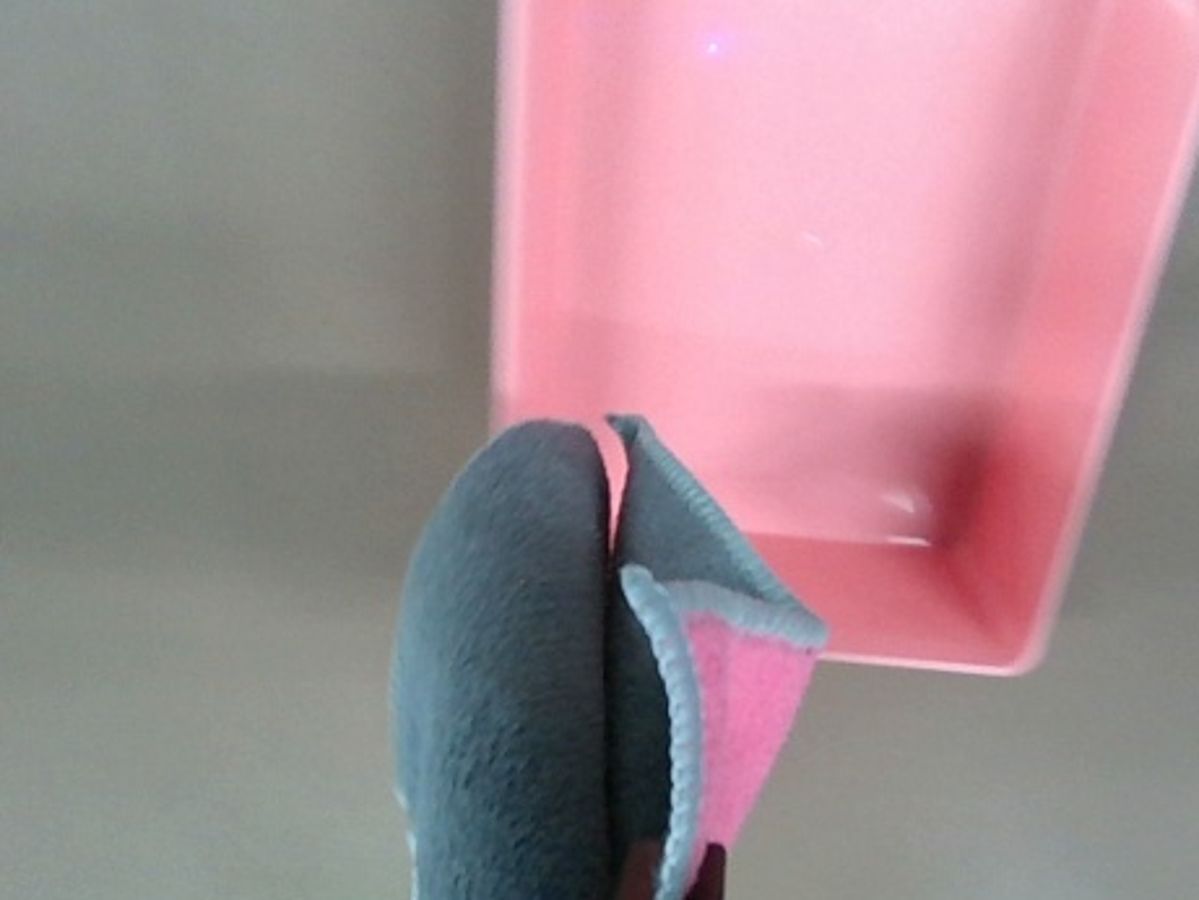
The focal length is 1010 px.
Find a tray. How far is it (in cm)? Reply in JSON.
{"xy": [846, 167], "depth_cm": 44.7}
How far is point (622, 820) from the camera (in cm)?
17.7
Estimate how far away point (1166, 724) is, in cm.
59.0
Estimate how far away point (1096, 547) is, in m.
0.535
